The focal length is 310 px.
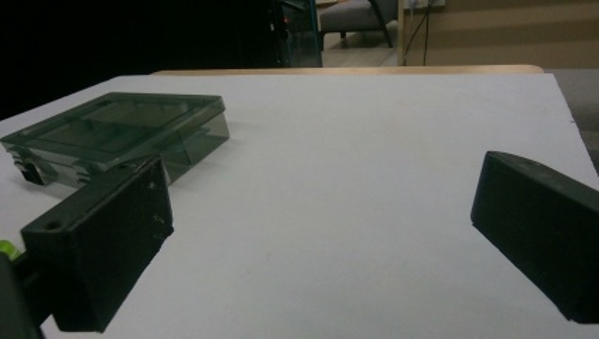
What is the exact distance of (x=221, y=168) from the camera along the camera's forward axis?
0.945 feet

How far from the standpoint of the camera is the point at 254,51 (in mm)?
1542

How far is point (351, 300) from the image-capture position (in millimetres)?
154

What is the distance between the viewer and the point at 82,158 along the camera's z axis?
0.803 feet

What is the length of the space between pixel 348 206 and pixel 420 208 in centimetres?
4.7

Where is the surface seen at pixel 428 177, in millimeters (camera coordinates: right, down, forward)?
(95, 6, 226)

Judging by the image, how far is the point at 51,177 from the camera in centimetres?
30.7

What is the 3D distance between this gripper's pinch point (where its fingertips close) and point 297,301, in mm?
78

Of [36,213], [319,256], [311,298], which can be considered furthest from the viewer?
[36,213]

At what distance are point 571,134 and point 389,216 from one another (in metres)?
0.171

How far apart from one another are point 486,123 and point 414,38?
52.83 inches

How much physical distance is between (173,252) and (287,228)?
3.07 inches

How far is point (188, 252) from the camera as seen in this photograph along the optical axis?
202mm

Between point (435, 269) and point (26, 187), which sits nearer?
point (435, 269)

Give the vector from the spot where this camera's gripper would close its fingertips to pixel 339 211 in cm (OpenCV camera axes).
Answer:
(1.9, 2.2, 10.0)

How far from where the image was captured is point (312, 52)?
2.054m

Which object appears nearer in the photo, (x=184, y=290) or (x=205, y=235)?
(x=184, y=290)

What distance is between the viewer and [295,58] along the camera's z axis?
1.800 metres

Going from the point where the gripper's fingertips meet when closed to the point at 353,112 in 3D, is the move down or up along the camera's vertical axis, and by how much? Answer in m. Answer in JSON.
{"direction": "up", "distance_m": 0.070}

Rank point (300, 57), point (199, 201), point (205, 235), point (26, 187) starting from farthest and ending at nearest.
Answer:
point (300, 57) → point (26, 187) → point (199, 201) → point (205, 235)

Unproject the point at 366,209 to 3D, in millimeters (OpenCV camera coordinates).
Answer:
(46, 27, 208)

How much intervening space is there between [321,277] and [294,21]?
1824mm

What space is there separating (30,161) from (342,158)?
0.991 feet

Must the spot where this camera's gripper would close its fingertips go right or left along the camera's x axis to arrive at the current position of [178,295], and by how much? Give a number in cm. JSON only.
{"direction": "left", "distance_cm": 7.7}

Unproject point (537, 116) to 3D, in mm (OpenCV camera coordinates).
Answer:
(211, -47, 270)

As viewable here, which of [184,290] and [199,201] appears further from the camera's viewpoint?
[199,201]

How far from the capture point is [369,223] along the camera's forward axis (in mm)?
197
